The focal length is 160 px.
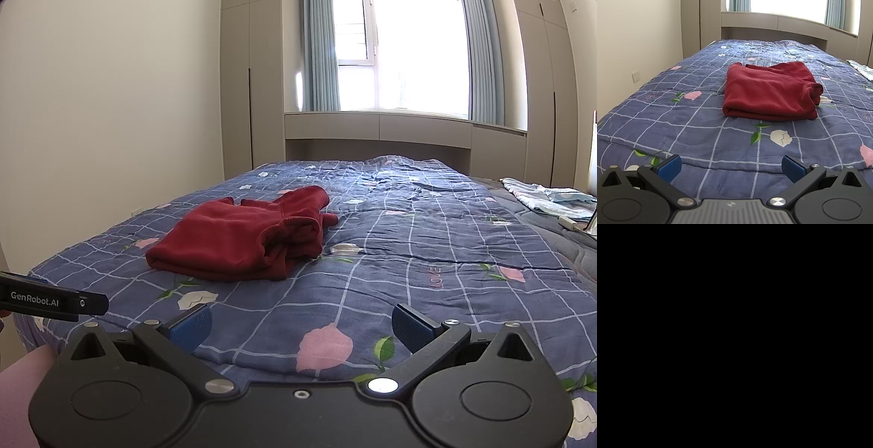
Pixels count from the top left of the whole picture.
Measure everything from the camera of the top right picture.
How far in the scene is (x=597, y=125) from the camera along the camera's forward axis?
0.269 m

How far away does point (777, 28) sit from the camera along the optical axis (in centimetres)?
165.6

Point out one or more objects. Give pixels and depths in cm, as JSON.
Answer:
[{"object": "folded dark red fleece garment", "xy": [770, 92], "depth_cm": 32.4}]

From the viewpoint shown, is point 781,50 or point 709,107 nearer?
point 709,107

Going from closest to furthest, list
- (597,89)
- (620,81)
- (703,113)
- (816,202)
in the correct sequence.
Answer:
(816,202) < (703,113) < (597,89) < (620,81)

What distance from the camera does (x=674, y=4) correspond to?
1.482m

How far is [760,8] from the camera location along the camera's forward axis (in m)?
1.914

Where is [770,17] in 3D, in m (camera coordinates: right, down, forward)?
(0.426, -1.134, 1.595)

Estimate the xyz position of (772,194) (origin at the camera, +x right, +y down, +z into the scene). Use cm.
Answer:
(4.7, 10.1, 17.2)

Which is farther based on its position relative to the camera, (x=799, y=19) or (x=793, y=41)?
(x=799, y=19)

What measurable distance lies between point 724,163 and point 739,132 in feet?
0.230

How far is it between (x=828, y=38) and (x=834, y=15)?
2.104 feet

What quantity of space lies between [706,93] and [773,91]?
16.7 centimetres

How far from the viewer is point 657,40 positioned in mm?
1369

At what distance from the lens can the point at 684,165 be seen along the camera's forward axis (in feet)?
0.667

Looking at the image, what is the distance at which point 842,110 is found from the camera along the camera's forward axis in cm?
34.7

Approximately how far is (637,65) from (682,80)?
105.4cm

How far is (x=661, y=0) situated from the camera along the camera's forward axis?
1.238 meters
